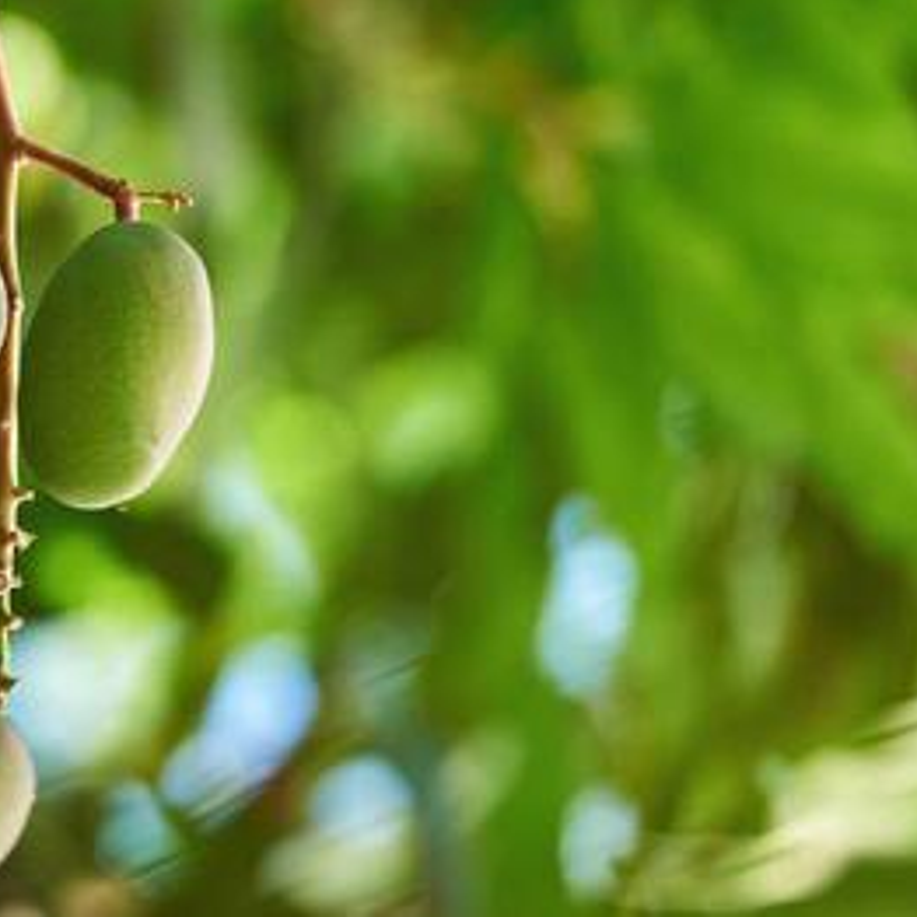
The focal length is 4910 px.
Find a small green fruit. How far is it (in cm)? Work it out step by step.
Pixel: (117, 365)
Opposite edges: (75, 505), (152, 225)
Size in the image = √((152 - 75)² + (505 - 225)²) = 290 px
Physical size ≈ 7.1 cm
Depth = focal length × physical size / size in the image = 4910 × 7.1 / 290 = 120.2 cm
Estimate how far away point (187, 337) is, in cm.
120.6
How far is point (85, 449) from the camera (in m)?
1.195
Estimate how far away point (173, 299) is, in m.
1.205
